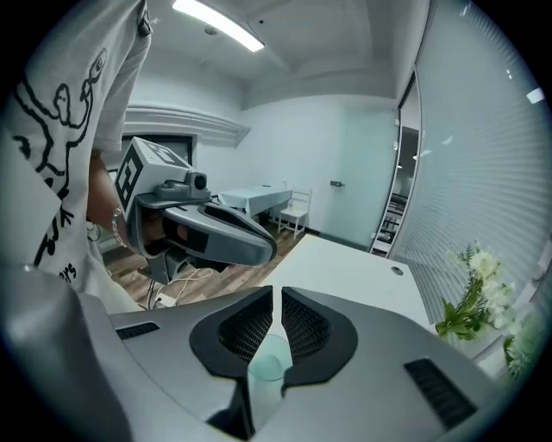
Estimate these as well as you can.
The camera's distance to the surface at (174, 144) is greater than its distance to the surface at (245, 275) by 0.51 m.
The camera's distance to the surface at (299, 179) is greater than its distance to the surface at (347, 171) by 0.46 m.
